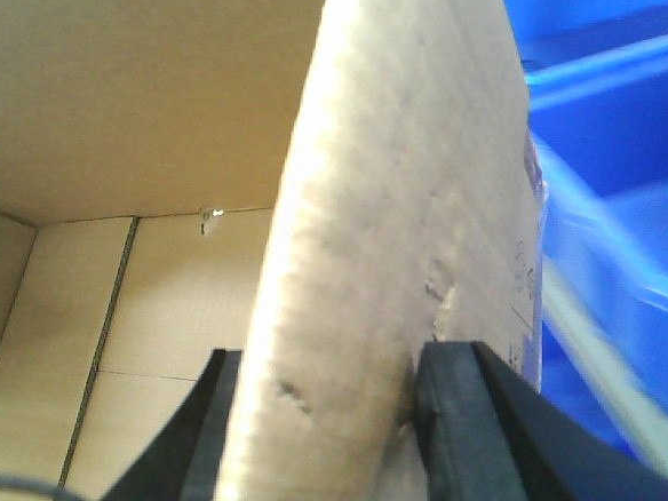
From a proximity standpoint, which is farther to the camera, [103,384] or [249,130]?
[103,384]

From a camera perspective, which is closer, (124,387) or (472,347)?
(472,347)

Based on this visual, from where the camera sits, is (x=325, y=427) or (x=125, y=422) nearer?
(x=325, y=427)

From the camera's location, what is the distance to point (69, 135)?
32.3cm

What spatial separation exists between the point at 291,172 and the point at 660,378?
19.89 inches

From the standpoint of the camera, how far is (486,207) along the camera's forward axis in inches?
5.86

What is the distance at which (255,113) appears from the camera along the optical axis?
0.294m

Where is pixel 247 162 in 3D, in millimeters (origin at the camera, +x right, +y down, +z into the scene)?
(-52, -53, 344)

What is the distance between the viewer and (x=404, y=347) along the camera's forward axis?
102 millimetres

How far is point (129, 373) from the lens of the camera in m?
0.385

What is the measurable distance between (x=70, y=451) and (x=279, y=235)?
36.5 centimetres

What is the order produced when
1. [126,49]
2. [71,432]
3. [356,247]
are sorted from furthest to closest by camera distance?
[71,432] > [126,49] > [356,247]

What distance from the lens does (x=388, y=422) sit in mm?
95

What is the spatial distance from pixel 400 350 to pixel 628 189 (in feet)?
2.593

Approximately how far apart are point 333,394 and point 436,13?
74 mm

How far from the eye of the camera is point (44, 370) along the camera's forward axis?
41.0 centimetres

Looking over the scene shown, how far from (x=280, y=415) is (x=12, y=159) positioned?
0.368m

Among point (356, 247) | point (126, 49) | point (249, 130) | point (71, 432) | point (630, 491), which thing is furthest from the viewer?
point (71, 432)

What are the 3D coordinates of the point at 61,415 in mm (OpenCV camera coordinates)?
(-180, 109, 387)

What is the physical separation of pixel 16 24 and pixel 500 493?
0.266m

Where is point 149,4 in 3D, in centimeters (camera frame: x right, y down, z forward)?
(-7.1, -9.5, 21.9)

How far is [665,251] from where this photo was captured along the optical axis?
729mm

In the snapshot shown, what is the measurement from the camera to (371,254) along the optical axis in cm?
9.1
